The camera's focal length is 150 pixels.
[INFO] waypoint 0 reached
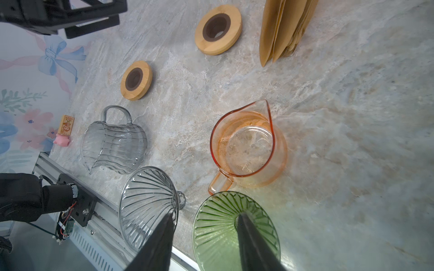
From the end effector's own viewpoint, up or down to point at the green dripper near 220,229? down
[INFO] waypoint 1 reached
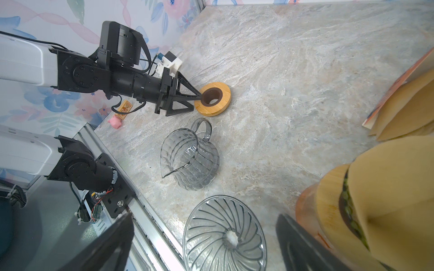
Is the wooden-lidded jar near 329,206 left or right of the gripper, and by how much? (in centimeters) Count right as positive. 13.5
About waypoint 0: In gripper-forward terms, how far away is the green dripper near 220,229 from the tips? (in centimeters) 6.5
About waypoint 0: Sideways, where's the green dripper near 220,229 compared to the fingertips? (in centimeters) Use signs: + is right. 2.2
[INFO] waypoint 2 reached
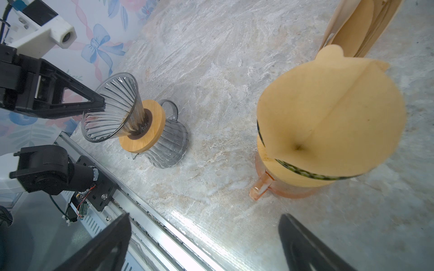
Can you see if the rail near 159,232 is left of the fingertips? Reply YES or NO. YES
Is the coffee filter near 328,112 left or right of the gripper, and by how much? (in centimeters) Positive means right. 12.4
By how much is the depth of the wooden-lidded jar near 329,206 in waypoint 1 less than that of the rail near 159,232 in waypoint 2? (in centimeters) 14.4
